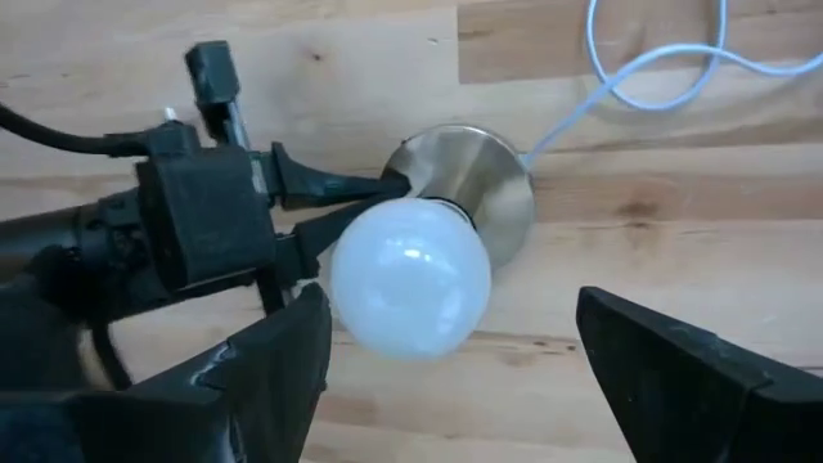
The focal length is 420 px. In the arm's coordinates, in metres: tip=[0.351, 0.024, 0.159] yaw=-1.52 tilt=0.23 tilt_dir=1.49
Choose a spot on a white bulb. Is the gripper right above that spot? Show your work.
White bulb: pixel (409, 259)
Spot straight below the gripper: (472, 255)
Error right in the picture ~ -0.020 m
Error up in the picture ~ 0.000 m
Picture right, in the arm's axes = (cos(yaw), sin(yaw)) = (cos(-1.52), sin(-1.52)) = (0.051, -0.999)
Picture up, in the arm's axes = (-sin(yaw), cos(yaw)) = (0.999, 0.051)
Move = error right * picture right + error up * picture up = -0.020 * (0.051, -0.999) + 0.000 * (0.999, 0.051) = (-0.001, 0.020) m
Goal = tip + move = (0.351, 0.024) + (-0.001, 0.020) = (0.350, 0.044) m
Distance to move = sqrt((-0.001)**2 + 0.020**2) = 0.02002 m
Lined up (within 0.02 m)? 0.02002 >= 0.02, so no
